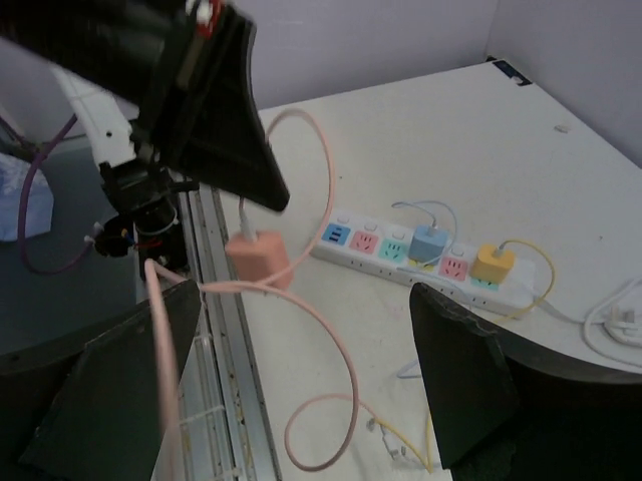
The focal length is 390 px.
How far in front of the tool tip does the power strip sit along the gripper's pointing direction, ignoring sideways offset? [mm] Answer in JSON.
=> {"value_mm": 267}
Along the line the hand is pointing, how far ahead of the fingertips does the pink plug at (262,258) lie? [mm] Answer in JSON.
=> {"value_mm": 94}
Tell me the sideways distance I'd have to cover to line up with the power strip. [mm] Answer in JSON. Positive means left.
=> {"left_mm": -75}
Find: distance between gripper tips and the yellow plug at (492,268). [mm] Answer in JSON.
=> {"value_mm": 394}
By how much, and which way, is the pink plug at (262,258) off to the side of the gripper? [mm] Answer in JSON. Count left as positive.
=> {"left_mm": 38}
